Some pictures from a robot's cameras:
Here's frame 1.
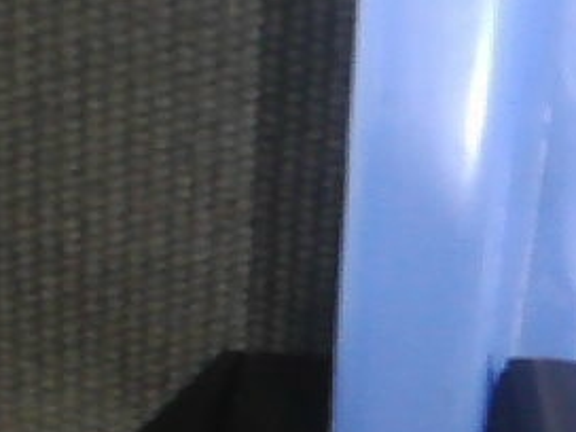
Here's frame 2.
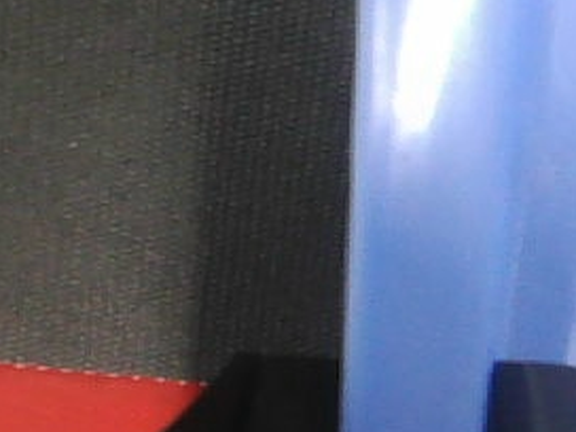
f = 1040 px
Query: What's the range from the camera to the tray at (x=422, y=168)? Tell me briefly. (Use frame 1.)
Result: That's 8.9cm.
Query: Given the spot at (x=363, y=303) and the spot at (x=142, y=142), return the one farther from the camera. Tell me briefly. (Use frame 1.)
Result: It would be the spot at (x=142, y=142).
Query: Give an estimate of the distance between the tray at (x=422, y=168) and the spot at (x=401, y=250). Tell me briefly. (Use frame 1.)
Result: roughly 0.8cm
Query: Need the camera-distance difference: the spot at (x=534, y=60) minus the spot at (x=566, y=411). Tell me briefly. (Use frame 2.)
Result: The spot at (x=534, y=60) is farther by 3.5cm.
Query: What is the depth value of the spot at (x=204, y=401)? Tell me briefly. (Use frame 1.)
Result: Close to 9.8cm.
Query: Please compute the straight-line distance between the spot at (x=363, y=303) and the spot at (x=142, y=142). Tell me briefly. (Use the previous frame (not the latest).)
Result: It comes to 4.6cm.
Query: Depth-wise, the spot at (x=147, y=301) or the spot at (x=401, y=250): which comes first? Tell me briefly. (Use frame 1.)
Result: The spot at (x=401, y=250), by the look of it.
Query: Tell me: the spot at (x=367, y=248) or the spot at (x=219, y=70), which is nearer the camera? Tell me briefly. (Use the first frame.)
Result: the spot at (x=367, y=248)
